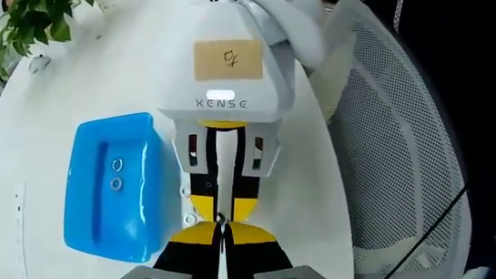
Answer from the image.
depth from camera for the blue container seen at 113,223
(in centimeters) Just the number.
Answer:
20.3
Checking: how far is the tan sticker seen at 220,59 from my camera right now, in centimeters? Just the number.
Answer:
6.7
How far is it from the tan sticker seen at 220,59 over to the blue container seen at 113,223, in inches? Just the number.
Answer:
9.6
